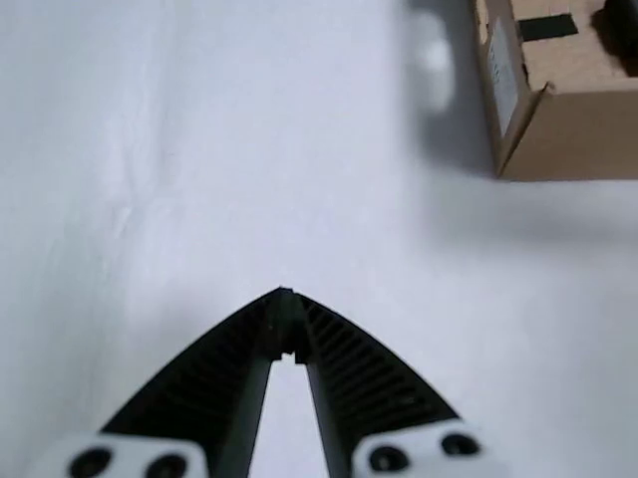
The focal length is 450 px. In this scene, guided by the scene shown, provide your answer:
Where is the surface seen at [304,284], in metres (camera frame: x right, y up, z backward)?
(-0.007, -0.022, -0.215)

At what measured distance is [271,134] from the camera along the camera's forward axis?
262 millimetres

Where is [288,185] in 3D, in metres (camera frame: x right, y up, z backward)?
(-0.017, 0.029, -0.244)

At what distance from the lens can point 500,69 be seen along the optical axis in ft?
0.695

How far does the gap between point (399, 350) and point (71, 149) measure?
22.4 centimetres

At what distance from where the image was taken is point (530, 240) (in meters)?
0.213

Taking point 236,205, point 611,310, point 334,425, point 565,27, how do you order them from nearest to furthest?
point 334,425 < point 611,310 < point 236,205 < point 565,27

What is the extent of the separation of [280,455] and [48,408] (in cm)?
10.6

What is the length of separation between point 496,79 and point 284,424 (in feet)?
0.613

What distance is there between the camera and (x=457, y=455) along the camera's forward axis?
3.00 inches

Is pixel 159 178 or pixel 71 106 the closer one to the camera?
pixel 159 178

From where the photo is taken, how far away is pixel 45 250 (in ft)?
0.784

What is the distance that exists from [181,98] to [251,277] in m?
0.137

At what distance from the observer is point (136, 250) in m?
0.233

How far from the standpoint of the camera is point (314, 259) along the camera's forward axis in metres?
0.221

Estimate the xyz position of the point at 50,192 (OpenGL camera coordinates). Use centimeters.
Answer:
(-15.4, 2.7, -25.8)

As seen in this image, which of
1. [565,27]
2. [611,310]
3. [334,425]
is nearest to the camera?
[334,425]

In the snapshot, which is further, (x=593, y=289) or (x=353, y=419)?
(x=593, y=289)

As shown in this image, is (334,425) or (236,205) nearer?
(334,425)

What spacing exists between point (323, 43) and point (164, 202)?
0.484 ft

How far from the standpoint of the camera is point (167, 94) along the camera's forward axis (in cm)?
28.8

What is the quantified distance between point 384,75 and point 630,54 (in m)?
0.142

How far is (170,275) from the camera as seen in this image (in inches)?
8.83
